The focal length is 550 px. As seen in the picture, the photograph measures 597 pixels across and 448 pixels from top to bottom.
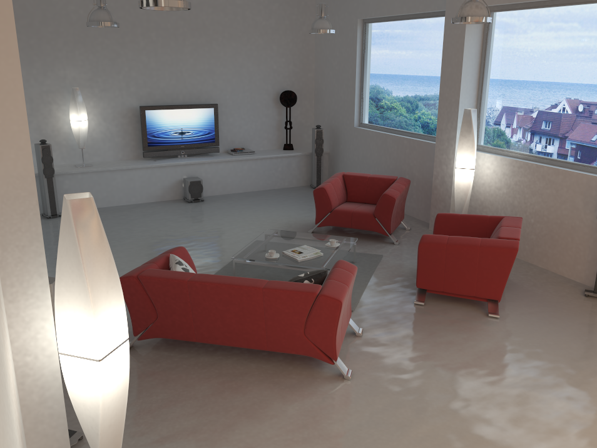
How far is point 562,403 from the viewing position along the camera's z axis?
3.97 m

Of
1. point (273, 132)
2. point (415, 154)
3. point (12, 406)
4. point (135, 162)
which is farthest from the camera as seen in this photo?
point (273, 132)

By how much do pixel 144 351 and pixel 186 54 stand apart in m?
6.43

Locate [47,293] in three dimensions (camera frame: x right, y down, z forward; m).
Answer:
(-1.21, 0.33, 2.70)

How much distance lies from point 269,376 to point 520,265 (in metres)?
3.77

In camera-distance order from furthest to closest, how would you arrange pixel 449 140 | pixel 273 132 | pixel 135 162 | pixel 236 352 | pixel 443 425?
1. pixel 273 132
2. pixel 135 162
3. pixel 449 140
4. pixel 236 352
5. pixel 443 425

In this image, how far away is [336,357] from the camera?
4.22m

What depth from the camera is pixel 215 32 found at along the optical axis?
9763mm

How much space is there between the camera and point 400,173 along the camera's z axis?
28.8 feet

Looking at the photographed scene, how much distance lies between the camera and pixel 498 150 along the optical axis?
7054 mm

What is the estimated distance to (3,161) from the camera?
2461 mm

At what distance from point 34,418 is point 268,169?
25.4ft

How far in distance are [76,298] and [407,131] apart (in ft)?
23.1

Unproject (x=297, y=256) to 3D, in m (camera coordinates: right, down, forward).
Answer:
(-0.01, 0.35, 5.92)

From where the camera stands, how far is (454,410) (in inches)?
153

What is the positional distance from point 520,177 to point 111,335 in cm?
553

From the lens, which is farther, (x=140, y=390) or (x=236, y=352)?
(x=236, y=352)

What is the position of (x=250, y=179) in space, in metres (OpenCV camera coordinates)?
(-0.87, -0.81, 10.15)

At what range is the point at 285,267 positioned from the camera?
5890 mm

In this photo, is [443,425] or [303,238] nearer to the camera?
[443,425]

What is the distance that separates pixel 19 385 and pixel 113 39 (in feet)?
24.7

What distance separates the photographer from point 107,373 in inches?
101

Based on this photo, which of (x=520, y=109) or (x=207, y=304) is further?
(x=520, y=109)
